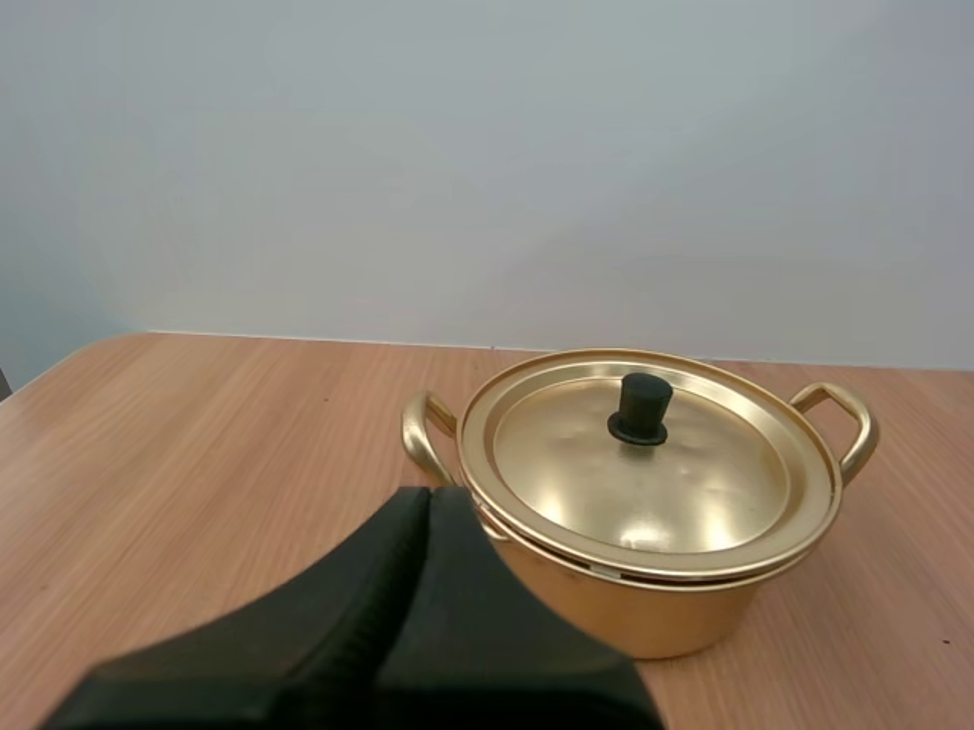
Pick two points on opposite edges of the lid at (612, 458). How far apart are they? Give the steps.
Actual span ≈ 16.2 cm
Opposite edges: (460, 428), (838, 504)
Apparent span = √((838 − 460)² + (504 − 428)²) = 386 px
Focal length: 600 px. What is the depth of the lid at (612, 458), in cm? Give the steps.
Depth = focal length × actual span / apparent span = 600 × 16.2 / 386 = 25.2 cm
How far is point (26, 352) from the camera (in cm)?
52.9
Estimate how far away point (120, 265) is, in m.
0.482
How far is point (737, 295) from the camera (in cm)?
47.6
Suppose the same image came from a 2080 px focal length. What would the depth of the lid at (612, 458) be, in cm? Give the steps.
Depth = focal length × actual span / apparent span = 2080 × 16.2 / 386 = 87.3 cm
